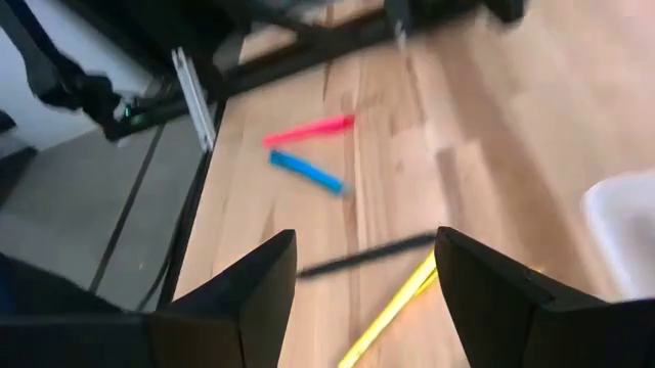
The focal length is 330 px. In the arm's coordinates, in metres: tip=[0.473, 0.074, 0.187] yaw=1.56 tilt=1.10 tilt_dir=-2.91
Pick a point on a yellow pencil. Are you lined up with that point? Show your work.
Yellow pencil: at (424, 275)
Going straight down, the gripper lands at: (456, 356)
Offset right in the image ≈ -0.011 m
Offset up in the image ≈ 0.060 m
Image right, in the arm's axes = (cos(yaw), sin(yaw)) = (cos(1.56), sin(1.56)) = (0.011, 1.000)
Image up, in the arm's axes = (-sin(yaw), cos(yaw)) = (-1.000, 0.011)
Move = offset right × image right + offset up × image up = -0.011 × (0.011, 1.000) + 0.060 × (-1.000, 0.011) = (-0.060, -0.010) m
Target = tip + move = (0.473, 0.074) + (-0.060, -0.010) = (0.413, 0.064) m
Length of the move = √((-0.060)² + (-0.010)²) = 0.061 m
Lined up (within 0.02 m)? 0.061 ≥ 0.02, so no
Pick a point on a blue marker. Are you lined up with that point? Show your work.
Blue marker: at (280, 158)
Going straight down, the gripper lands at: (456, 356)
Offset right in the image ≈ -0.160 m
Offset up in the image ≈ 0.238 m
Image right, in the arm's axes = (cos(yaw), sin(yaw)) = (cos(1.56), sin(1.56)) = (0.011, 1.000)
Image up, in the arm's axes = (-sin(yaw), cos(yaw)) = (-1.000, 0.011)
Move = offset right × image right + offset up × image up = -0.160 × (0.011, 1.000) + 0.238 × (-1.000, 0.011) = (-0.240, -0.157) m
Target = tip + move = (0.473, 0.074) + (-0.240, -0.157) = (0.233, -0.083) m
Length of the move = √((-0.240)² + (-0.157)²) = 0.287 m
Lined up (within 0.02 m)? 0.287 ≥ 0.02, so no
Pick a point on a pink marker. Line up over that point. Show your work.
Pink marker: at (333, 124)
Going straight down, the gripper lands at: (456, 356)
Offset right in the image ≈ -0.088 m
Offset up in the image ≈ 0.273 m
Image right, in the arm's axes = (cos(yaw), sin(yaw)) = (cos(1.56), sin(1.56)) = (0.011, 1.000)
Image up, in the arm's axes = (-sin(yaw), cos(yaw)) = (-1.000, 0.011)
Move = offset right × image right + offset up × image up = -0.088 × (0.011, 1.000) + 0.273 × (-1.000, 0.011) = (-0.274, -0.085) m
Target = tip + move = (0.473, 0.074) + (-0.274, -0.085) = (0.199, -0.011) m
Length of the move = √((-0.274)² + (-0.085)²) = 0.287 m
Lined up before the move (within 0.02 m)? 0.287 ≥ 0.02, so no
